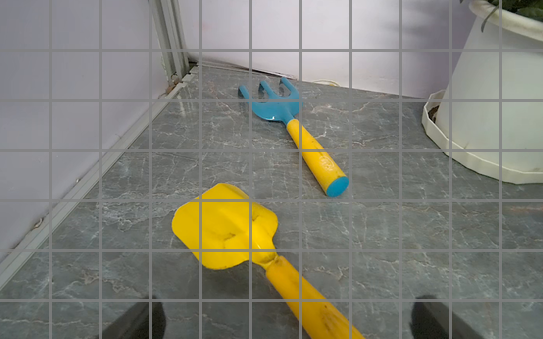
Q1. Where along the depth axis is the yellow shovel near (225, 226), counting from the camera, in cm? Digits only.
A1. 20.3

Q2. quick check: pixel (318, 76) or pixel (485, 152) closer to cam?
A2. pixel (485, 152)

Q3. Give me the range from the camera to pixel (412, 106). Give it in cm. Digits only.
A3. 37.2

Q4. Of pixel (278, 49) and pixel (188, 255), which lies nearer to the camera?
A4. pixel (188, 255)

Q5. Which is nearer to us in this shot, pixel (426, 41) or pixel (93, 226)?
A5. pixel (93, 226)

